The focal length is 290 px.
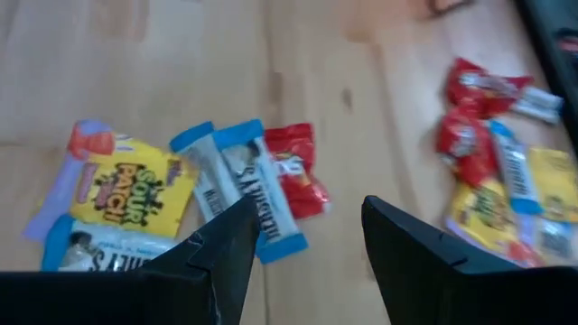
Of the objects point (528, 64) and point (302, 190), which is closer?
point (302, 190)

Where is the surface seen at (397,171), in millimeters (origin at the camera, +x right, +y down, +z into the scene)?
(96, 10, 255)

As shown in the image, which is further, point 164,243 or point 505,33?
point 505,33

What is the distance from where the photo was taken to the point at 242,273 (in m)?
0.082

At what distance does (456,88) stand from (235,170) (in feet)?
0.807

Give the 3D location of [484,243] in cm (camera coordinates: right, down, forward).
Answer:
(16.3, 6.9, 24.1)

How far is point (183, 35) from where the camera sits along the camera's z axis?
242mm

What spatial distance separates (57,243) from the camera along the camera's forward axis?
16.6 cm

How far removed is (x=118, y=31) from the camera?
22.7cm

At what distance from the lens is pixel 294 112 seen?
9.71 inches

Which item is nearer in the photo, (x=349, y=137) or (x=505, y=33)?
(x=349, y=137)

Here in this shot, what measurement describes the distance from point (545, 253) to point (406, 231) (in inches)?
11.18

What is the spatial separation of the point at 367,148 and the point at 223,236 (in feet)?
0.667

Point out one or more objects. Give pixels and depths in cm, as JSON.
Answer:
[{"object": "red packet", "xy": [295, 171], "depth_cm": 21.5}, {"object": "blue-and-white packet", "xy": [243, 184], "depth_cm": 19.6}]

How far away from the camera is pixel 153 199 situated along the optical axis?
187mm

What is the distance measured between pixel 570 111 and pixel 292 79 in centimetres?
33.1

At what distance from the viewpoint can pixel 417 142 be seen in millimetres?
272

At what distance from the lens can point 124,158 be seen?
0.189 meters
